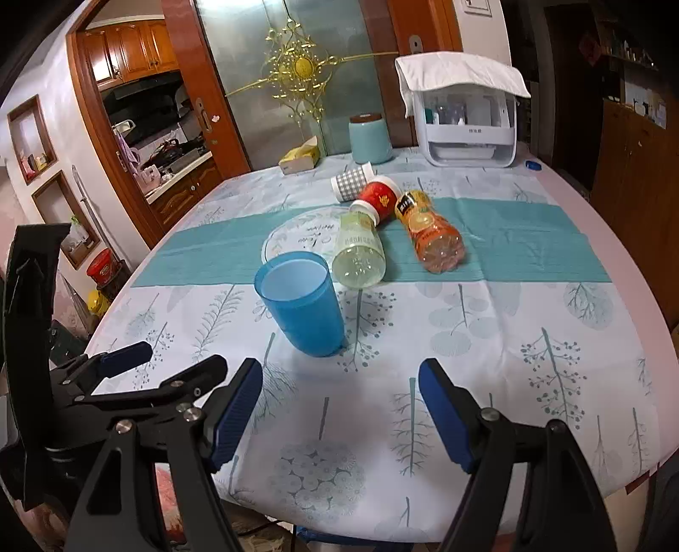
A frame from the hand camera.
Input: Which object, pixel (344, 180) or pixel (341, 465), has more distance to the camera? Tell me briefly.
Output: I'd go with pixel (344, 180).
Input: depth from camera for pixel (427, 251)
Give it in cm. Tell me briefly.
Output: Pixel (427, 251) sits about 29.9 centimetres away.
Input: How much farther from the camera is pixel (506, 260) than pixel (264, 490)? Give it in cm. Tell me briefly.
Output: It's 13.1 centimetres deeper.
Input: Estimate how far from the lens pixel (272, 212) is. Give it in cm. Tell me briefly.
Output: About 55.2 centimetres.
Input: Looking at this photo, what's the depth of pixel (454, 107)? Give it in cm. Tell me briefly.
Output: About 45.2 centimetres.
